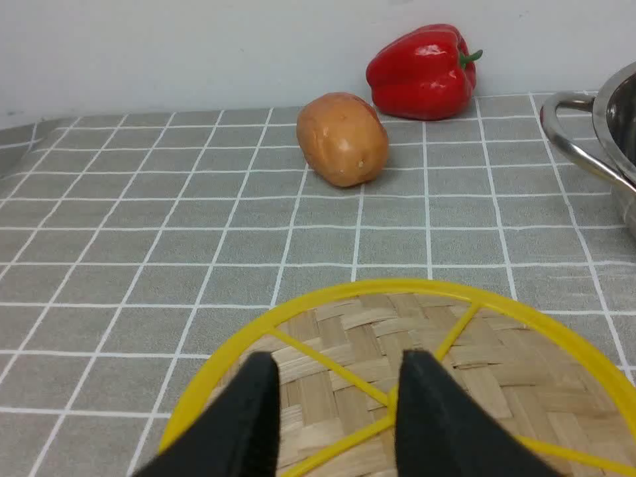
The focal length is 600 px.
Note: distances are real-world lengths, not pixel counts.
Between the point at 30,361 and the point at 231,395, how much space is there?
0.269 meters

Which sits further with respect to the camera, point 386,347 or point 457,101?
point 457,101

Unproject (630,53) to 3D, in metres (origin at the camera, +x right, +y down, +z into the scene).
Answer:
(0.264, -0.156, 0.507)

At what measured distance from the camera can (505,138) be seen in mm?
466

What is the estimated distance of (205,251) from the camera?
38.5 cm

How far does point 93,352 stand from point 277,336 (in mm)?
101

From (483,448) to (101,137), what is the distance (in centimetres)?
50.8

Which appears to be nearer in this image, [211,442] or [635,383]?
[211,442]

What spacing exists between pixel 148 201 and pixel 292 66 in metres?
0.185

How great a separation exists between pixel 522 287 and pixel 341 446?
0.146 m

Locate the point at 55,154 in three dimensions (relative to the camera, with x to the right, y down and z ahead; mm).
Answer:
(-221, -71, 509)

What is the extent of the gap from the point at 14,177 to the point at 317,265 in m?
0.276

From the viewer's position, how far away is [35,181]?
47.3 centimetres

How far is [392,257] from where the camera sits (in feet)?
1.195

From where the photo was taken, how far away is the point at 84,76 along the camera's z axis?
547 millimetres

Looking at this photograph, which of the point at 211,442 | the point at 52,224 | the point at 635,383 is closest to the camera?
the point at 211,442

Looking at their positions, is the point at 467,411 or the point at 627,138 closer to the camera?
the point at 467,411

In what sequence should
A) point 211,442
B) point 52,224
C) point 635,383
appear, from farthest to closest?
point 52,224, point 635,383, point 211,442

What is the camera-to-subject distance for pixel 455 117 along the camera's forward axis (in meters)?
0.500

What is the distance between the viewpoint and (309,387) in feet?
0.914

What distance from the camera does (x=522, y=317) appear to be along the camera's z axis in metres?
0.307

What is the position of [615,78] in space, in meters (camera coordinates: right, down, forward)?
(0.182, -0.098, 0.368)

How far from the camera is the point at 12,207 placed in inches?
17.57
